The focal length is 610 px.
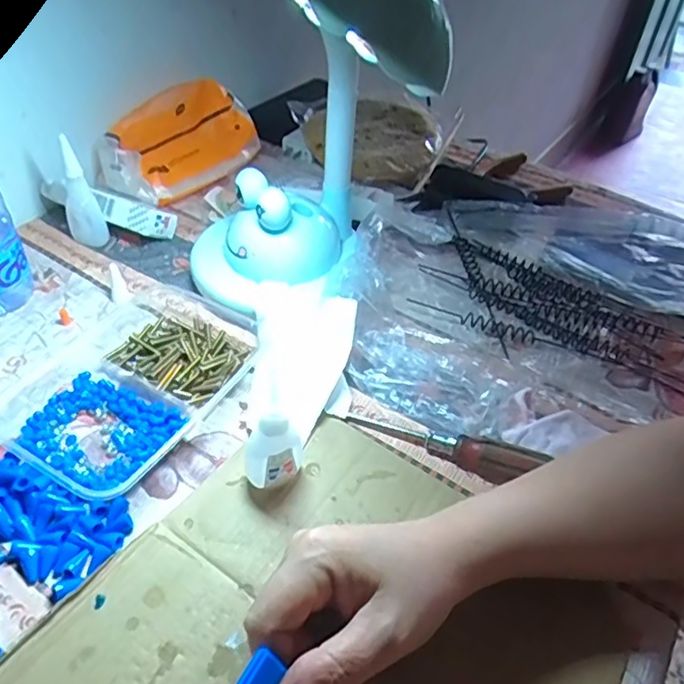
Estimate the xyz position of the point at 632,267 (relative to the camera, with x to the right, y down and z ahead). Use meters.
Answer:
(0.250, -0.065, 0.527)

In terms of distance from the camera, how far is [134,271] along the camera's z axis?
1.739ft

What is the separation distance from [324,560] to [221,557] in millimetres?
101

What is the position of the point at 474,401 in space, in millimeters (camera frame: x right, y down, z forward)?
(91, 41, 419)

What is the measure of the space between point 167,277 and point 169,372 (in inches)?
4.97

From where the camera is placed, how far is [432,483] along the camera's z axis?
0.39 m

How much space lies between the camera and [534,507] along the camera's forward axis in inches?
12.36

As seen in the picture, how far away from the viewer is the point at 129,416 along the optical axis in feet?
1.31

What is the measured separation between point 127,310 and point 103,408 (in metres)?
0.11

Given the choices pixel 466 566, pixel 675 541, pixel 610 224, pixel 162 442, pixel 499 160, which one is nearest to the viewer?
pixel 466 566

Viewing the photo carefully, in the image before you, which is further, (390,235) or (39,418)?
(390,235)

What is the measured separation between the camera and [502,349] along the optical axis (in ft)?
1.58

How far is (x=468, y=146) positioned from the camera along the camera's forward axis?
2.484 ft

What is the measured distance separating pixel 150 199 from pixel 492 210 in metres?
0.33

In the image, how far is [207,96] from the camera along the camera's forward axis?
25.31 inches

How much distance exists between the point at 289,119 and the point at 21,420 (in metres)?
0.46

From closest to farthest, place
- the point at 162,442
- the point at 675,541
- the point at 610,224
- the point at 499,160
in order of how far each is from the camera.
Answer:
the point at 675,541, the point at 162,442, the point at 610,224, the point at 499,160

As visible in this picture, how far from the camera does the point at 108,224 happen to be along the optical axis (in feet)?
1.81

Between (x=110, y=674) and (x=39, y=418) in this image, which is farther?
(x=39, y=418)

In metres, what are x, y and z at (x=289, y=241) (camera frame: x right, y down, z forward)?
(-0.041, -0.079, 0.480)

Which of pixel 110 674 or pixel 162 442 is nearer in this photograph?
pixel 110 674

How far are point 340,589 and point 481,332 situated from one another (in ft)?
0.91

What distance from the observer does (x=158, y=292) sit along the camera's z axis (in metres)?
0.50
